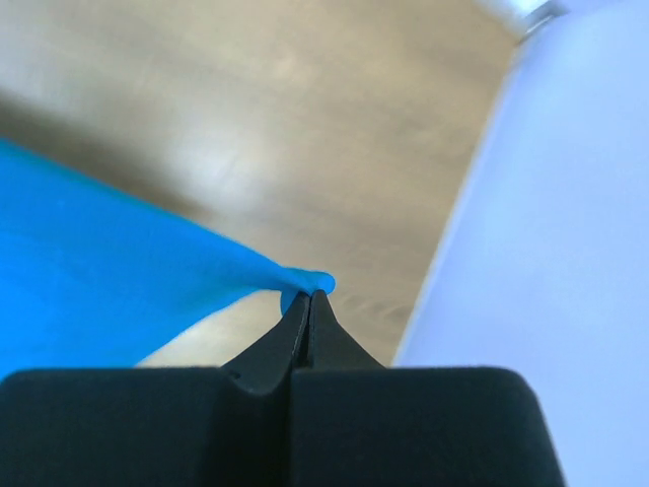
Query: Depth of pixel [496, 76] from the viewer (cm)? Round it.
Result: Roughly 37 cm.
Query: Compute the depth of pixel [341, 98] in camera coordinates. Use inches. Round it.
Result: Maybe 13 in.
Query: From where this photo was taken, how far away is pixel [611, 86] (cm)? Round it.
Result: Estimated at 34 cm.
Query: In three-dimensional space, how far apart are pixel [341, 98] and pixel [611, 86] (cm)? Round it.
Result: roughly 23 cm
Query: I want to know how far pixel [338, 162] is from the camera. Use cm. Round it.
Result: Pixel [338, 162] sits about 33 cm away.
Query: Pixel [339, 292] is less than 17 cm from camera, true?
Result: No
